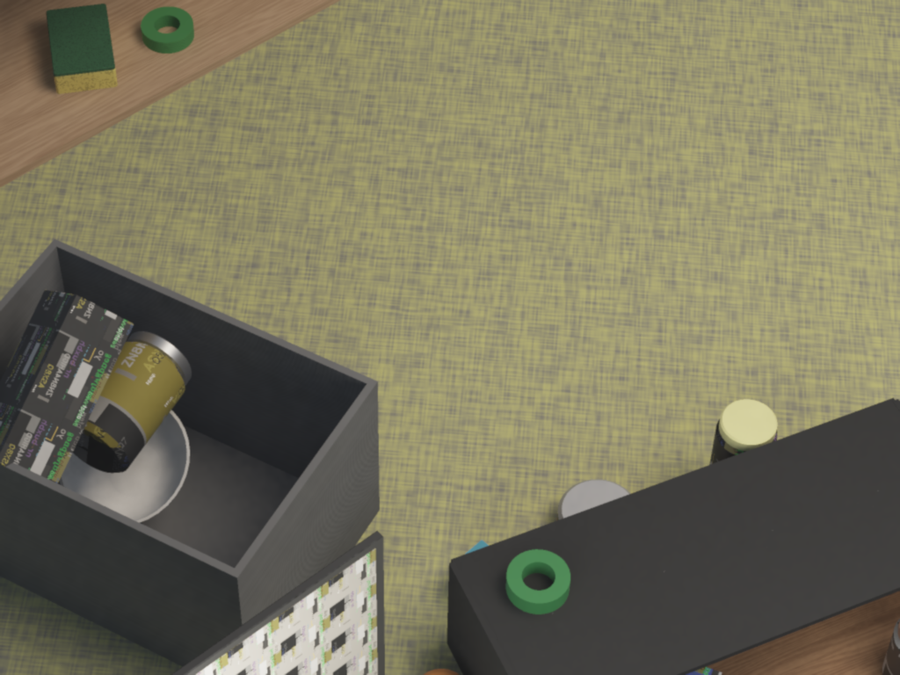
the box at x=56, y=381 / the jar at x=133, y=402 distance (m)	0.10
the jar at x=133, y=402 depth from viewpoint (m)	2.26
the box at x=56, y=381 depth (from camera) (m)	2.18
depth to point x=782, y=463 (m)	2.28
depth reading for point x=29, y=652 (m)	2.29
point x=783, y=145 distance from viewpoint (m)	2.75
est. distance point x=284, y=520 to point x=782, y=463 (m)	0.50
